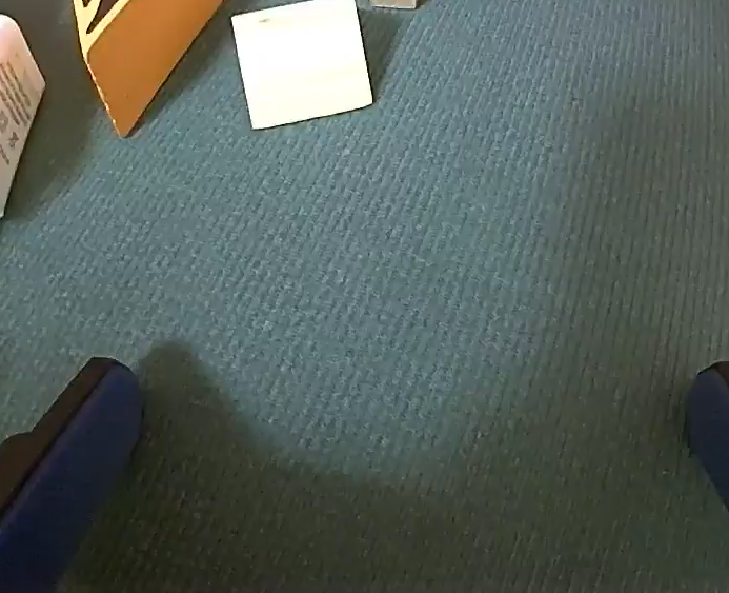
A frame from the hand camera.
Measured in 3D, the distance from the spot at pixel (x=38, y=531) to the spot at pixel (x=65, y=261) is 7.1 cm.
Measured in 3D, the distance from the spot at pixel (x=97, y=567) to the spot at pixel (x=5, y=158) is 9.4 cm.
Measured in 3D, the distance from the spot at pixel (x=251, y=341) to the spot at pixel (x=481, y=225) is 5.1 cm.
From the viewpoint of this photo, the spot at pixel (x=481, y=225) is 13.1 cm away.
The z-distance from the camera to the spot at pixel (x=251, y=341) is 12.2 cm.
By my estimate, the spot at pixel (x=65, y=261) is 13.2 cm from the camera.
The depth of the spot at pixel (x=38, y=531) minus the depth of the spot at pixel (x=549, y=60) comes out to -7.6 cm.
